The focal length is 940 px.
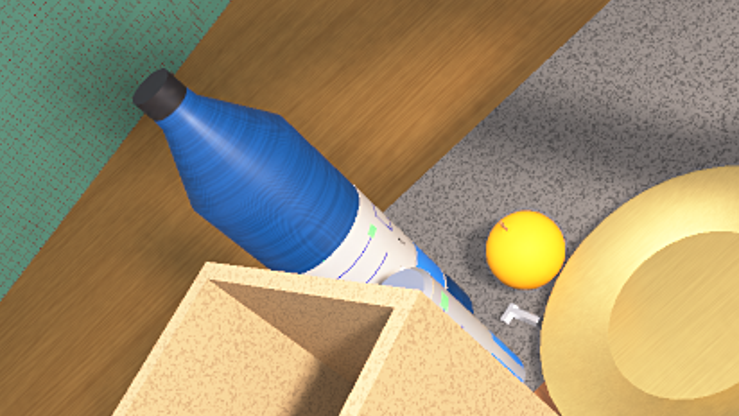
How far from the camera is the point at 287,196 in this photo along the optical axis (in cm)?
64.6

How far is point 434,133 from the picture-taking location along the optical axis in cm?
206.4

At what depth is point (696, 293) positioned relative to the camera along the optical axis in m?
0.642

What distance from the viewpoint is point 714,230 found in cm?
66.5

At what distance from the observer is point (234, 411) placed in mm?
645

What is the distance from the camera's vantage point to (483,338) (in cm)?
66.3
